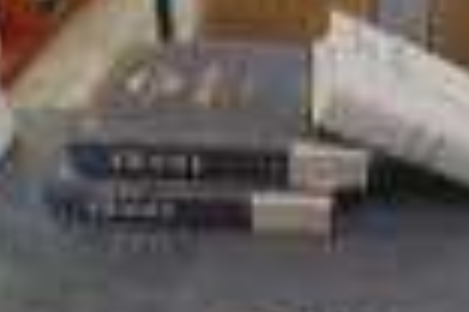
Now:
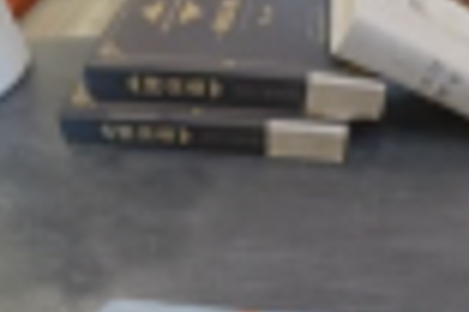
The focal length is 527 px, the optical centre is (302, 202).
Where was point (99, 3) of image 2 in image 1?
[93, 62]
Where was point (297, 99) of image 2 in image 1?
[280, 171]
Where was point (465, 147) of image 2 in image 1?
[455, 209]
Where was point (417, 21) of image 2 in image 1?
[400, 84]
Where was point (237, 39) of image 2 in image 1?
[219, 110]
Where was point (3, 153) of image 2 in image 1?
out of view
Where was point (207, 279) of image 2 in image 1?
out of view
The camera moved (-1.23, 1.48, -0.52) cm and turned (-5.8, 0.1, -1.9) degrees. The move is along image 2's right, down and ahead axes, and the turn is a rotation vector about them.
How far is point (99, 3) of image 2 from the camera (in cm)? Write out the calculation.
Match in image 1: (93, 62)
Lens distortion: too large to triangulate
Depth ≈ 220.3 cm
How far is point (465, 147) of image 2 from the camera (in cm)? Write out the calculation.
Match in image 1: (455, 209)
Lens distortion: too large to triangulate
Depth ≈ 44.0 cm
